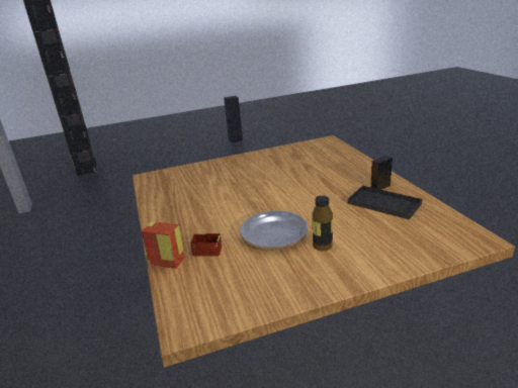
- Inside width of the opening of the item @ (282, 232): 0.158 m
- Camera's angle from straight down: 63°
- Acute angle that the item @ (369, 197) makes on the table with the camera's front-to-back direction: 50°
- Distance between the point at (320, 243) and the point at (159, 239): 0.356 m
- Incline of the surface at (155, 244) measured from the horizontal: 90°
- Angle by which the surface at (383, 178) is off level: 90°
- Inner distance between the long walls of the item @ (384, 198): 0.088 m
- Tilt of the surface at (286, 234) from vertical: 90°
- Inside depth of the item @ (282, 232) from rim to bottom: 0.020 m
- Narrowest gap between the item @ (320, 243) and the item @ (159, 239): 0.298 m
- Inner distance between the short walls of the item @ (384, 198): 0.164 m
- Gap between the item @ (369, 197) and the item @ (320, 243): 0.183 m
